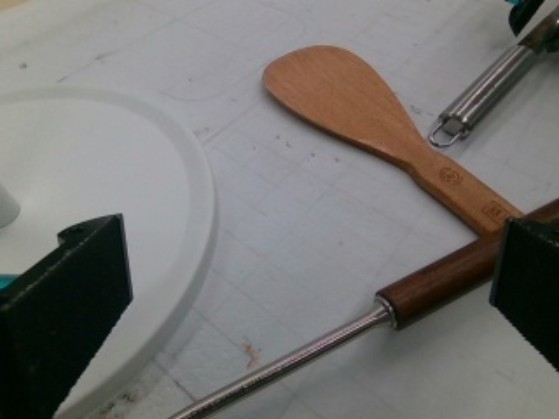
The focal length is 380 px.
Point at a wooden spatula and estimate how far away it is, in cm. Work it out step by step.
Position in the image: (320, 79)
Endpoints: (282, 56), (518, 210)
Apparent size = √((518 - 282)² + (210 - 56)²) = 282 px
True size ≈ 17.9 cm
Depth = focal length × true size / apparent size = 380 × 17.9 / 282 = 24.1 cm
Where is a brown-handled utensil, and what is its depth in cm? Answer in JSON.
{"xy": [420, 292], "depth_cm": 14.8}
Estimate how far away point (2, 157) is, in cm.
20.6
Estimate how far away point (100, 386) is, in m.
0.14
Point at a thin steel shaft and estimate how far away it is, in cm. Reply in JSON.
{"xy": [311, 351], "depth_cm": 14.4}
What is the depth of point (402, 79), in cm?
27.1
